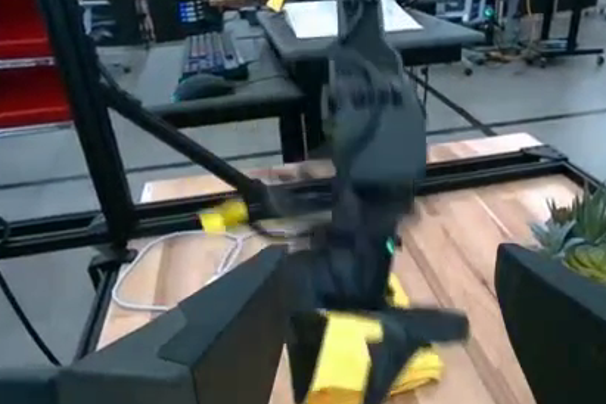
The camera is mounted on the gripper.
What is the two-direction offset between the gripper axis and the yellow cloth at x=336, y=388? 3 cm left; 28 cm down.
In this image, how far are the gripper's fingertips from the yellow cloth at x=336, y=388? Around 38 cm.
